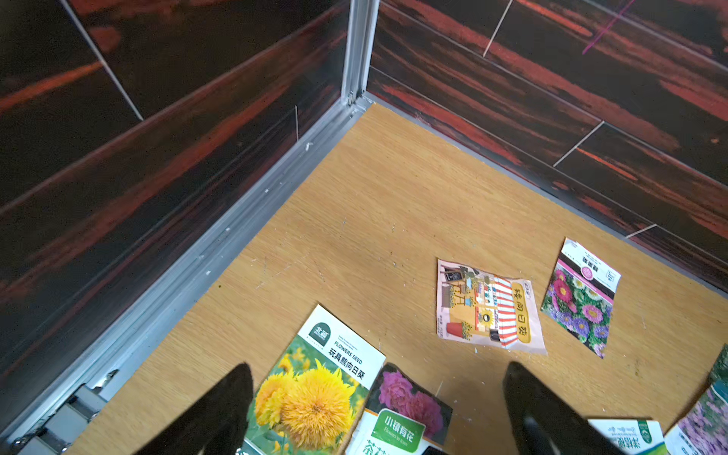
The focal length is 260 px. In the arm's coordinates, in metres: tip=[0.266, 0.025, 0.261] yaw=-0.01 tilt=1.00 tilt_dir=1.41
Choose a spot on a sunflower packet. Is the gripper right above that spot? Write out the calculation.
Sunflower packet: pixel (312, 394)
Spot straight below the gripper: (325, 383)
Error right in the picture: about -0.016 m
Error up in the picture: about -0.010 m
Picture right, in the arm's axes = (cos(yaw), sin(yaw)) = (cos(-0.01), sin(-0.01)) = (1.000, -0.010)
Picture up, in the arm's axes = (-sin(yaw), cos(yaw)) = (0.010, 1.000)
Move = error right * picture right + error up * picture up = -0.016 * (1.000, -0.010) + (-0.010) * (0.010, 1.000) = (-0.016, -0.010) m
Goal = tip + move = (0.266, 0.025) + (-0.016, -0.010) = (0.250, 0.015) m
Distance to move = sqrt((-0.016)^2 + (-0.010)^2) = 0.019 m
Lined up (within 0.02 m)? 0.019 < 0.02, so yes
